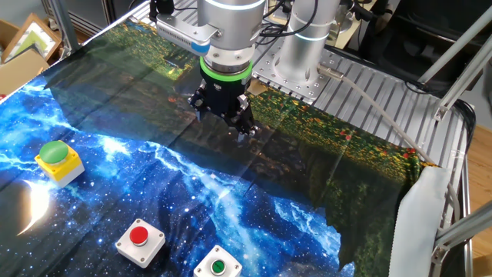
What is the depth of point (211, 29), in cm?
50.7
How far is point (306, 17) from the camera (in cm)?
97.1
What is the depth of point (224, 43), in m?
0.517
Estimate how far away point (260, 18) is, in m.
0.515
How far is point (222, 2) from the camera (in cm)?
46.6
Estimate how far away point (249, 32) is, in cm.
51.4
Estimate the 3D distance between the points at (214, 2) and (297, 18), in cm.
57.1
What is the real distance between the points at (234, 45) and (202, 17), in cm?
6.1
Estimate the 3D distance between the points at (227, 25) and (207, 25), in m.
0.034
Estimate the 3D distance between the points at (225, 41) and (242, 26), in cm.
3.5
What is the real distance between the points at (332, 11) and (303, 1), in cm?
8.5
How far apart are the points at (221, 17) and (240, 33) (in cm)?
3.7
